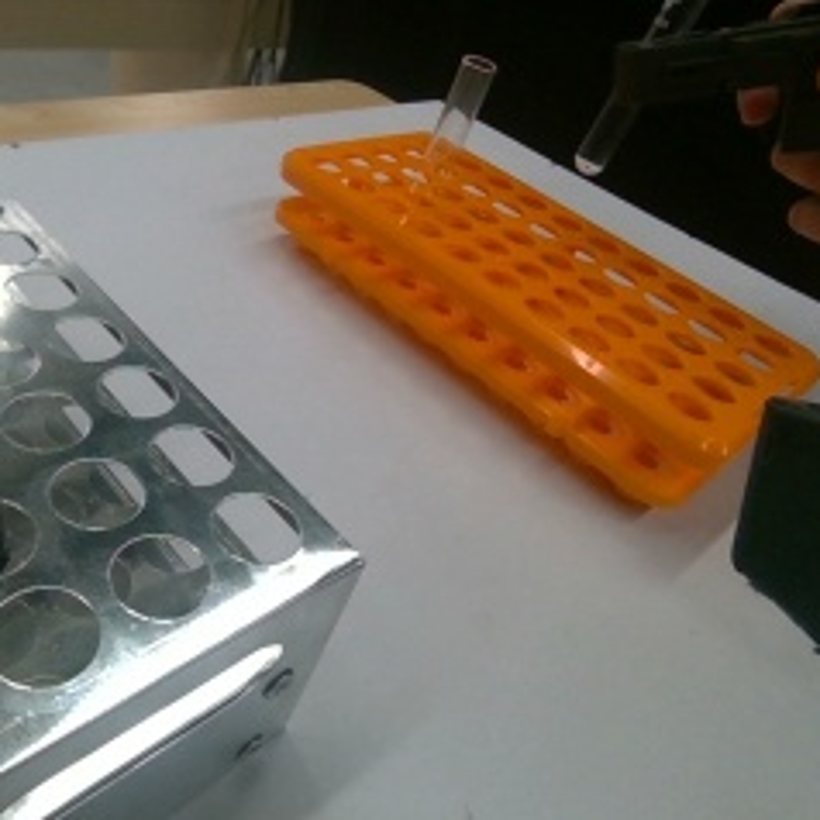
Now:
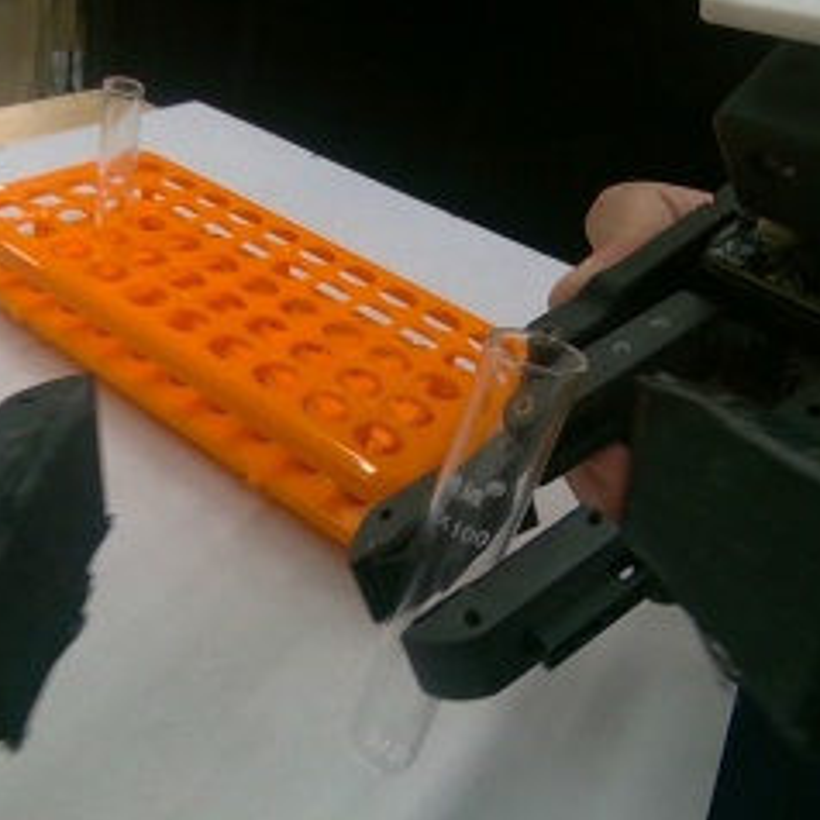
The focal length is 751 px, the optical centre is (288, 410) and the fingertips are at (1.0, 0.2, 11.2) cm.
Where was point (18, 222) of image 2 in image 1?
[339, 177]
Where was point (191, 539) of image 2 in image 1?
[484, 473]
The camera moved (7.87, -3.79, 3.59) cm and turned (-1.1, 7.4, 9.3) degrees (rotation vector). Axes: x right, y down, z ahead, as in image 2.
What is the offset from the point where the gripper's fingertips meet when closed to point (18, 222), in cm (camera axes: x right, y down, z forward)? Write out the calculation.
In image 1: (339, 177)
Lens distortion: small
With the camera's turn undone = (339, 177) rotated by (1.1, -7.4, -9.3) degrees = (202, 163)
Parallax in x = 202 - 18 = 184 px
Pixels from centre = 202 - 288 = -86 px
Depth = (focal length * move right - pixels from centre * move ahead) / parallax = (751 * 7.87 - (-86) * 3.59) / 184 = (5910.37 - (-308.74)) / 184 = 6219.11 / 184 = 33.8 cm
Right of the camera = (x - centre x) * depth / focal length = (18 - 288) * 33.8 / 751 = -12.2 cm
Down from the camera = (y - centre y) * depth / focal length = (222 - 410) * 33.8 / 751 = -8.5 cm
From the fingertips = (right, down, depth) - fingertips = (-12.2, -8.5, 33.8) - (1.0, 0.2, 11.2) = (-13.2, -8.7, 22.6) cm
Would the fingertips close on that exact spot? no
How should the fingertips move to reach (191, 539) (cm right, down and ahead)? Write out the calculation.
In image 1: (484, 473)
Lens distortion: small
With the camera's turn undone = (484, 473) rotated by (1.1, -7.4, -9.3) degrees = (390, 433)
Parallax in x = 390 - 191 = 199 px
Pixels from centre = 390 - 288 = 102 px
Depth = (focal length * move right - pixels from centre * move ahead) / parallax = (751 * 7.87 - 102 * 3.59) / 199 = (5910.37 - 366.18) / 199 = 5544.19 / 199 = 27.9 cm
Right of the camera = (x - centre x) * depth / focal length = (191 - 288) * 27.9 / 751 = -3.6 cm
Down from the camera = (y - centre y) * depth / focal length = (539 - 410) * 27.9 / 751 = 4.8 cm
From the fingertips = (right, down, depth) - fingertips = (-3.6, 4.8, 27.9) - (1.0, 0.2, 11.2) = (-4.6, 4.6, 16.7) cm
Would the fingertips close on that exact spot? no
